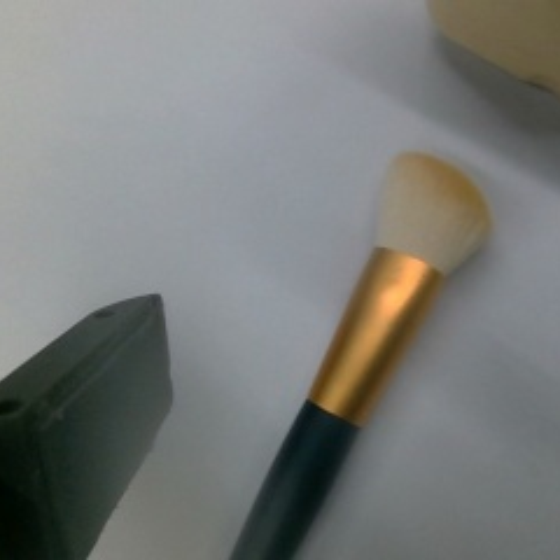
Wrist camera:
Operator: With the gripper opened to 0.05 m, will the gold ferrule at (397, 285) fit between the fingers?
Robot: Yes
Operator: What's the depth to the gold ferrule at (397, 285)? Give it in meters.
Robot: 0.137
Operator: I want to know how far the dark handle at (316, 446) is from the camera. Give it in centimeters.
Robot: 13.1
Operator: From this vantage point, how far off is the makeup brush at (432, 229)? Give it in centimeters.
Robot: 13.7
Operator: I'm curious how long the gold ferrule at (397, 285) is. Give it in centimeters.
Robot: 4.6
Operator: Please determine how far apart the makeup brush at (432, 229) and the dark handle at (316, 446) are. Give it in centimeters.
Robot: 6.5
